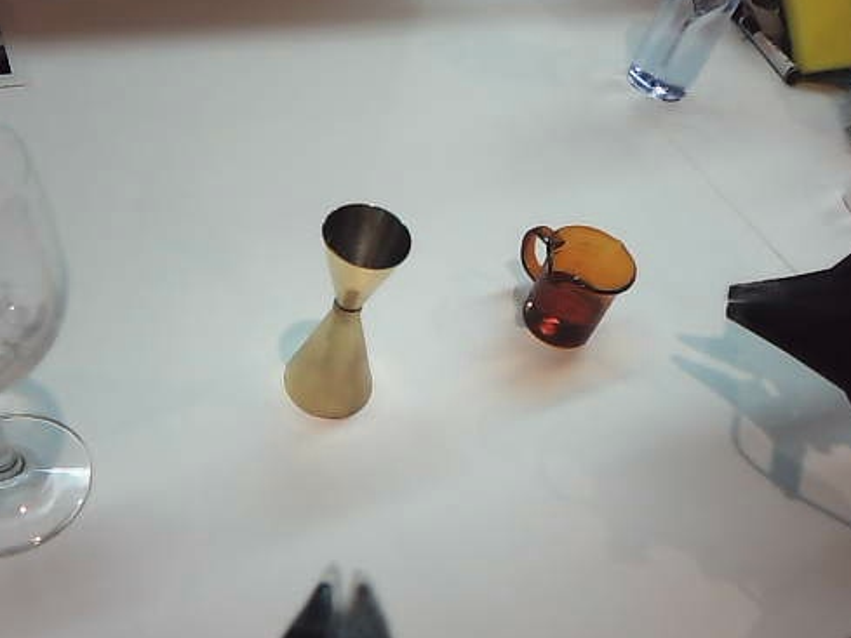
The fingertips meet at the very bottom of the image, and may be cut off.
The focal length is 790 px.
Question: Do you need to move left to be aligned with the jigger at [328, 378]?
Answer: yes

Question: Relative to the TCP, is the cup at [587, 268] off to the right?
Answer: yes

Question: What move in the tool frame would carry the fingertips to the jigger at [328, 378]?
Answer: left 44 millimetres / down 171 millimetres / forward 296 millimetres

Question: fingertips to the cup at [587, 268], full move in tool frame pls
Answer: right 111 millimetres / down 144 millimetres / forward 378 millimetres

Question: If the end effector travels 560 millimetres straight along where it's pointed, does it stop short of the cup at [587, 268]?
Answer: no

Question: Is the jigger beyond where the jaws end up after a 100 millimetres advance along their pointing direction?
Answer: yes

